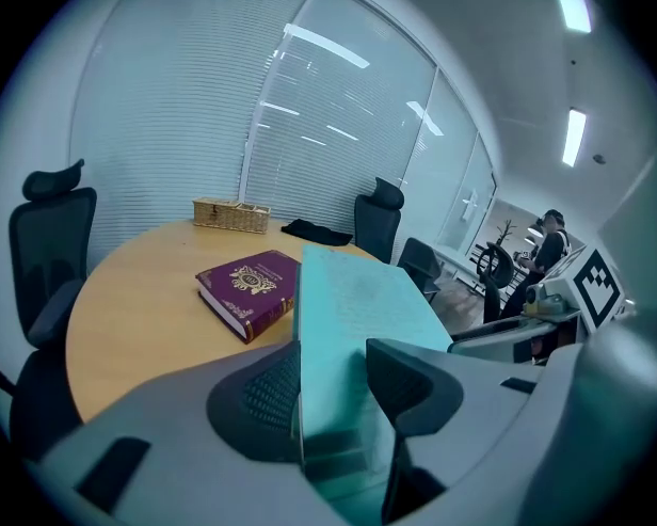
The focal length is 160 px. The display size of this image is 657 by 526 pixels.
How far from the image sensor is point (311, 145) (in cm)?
74.9

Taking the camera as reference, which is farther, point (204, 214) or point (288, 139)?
point (288, 139)

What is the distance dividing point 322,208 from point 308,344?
0.960m

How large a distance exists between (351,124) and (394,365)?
3.590 ft

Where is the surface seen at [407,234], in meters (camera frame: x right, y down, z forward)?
(0.783, -0.286, 1.480)

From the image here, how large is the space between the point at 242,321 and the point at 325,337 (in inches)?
6.33

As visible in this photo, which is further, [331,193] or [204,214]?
[331,193]

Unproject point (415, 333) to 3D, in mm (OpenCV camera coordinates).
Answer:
(77, 63, 126)

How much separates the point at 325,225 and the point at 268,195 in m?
0.409

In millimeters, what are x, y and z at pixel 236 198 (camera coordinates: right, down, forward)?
(-464, -322, 720)

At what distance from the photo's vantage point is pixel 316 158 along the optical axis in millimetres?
796

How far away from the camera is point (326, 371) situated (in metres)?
0.090

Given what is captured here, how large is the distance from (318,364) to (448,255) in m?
1.863

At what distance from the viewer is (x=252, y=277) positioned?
0.295 meters

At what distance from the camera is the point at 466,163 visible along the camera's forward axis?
136.6cm

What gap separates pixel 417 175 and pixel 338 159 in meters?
0.759

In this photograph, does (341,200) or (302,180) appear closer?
(302,180)

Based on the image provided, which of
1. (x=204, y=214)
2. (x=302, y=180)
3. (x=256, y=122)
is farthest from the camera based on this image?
(x=302, y=180)

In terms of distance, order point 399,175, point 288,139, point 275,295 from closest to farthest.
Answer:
1. point 275,295
2. point 288,139
3. point 399,175

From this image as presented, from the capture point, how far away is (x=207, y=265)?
0.350 metres

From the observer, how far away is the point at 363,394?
0.273ft

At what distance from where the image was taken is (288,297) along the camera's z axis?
0.283 metres

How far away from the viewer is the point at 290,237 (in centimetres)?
66.8
